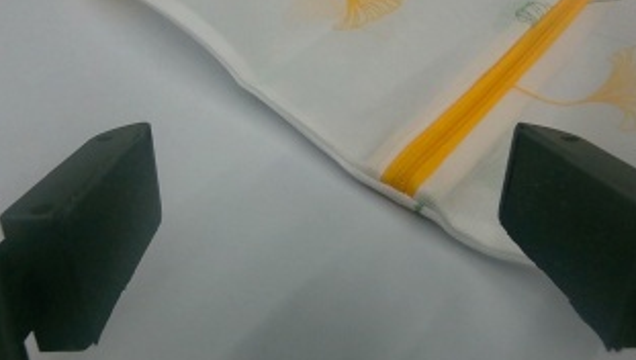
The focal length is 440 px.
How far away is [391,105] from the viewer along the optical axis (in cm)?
17.3

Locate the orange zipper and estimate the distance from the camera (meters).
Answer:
(500, 78), 0.180 meters

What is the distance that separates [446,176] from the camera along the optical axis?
152 mm

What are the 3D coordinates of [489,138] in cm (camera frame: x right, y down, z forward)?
(6.2, -1.5, 16.3)

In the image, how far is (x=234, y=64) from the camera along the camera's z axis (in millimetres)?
185

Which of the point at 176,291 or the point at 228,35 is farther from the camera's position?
the point at 228,35

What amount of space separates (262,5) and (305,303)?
147 millimetres

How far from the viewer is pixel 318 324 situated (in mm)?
123

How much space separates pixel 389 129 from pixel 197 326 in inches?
3.71

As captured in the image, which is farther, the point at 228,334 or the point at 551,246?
the point at 228,334

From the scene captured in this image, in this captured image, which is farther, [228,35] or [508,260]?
[228,35]

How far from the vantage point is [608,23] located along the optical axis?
0.20 m

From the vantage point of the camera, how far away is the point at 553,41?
19.5 centimetres

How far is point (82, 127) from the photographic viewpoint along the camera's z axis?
0.553ft

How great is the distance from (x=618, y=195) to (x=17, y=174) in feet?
0.58

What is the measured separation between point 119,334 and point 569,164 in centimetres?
11.7

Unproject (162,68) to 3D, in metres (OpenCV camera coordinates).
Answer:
(-0.069, -0.050, 0.191)

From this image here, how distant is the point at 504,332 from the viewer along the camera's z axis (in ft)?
0.40
